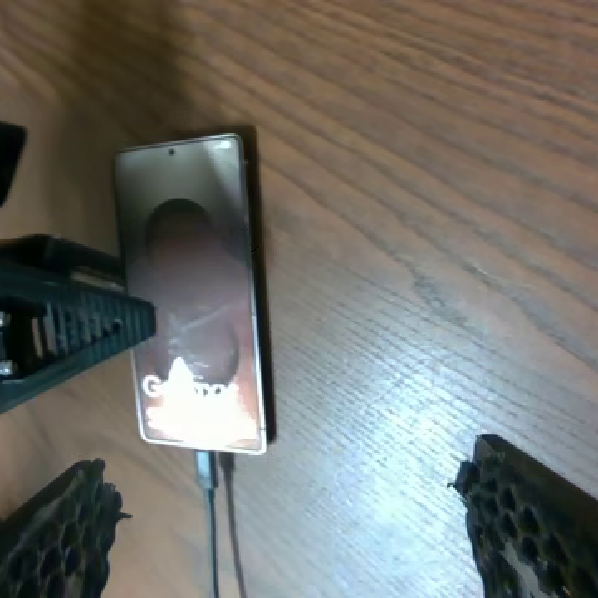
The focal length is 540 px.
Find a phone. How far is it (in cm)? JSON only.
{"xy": [183, 206], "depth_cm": 27.3}
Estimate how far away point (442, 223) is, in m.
0.213
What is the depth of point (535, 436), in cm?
20.6
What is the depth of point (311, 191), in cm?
24.6
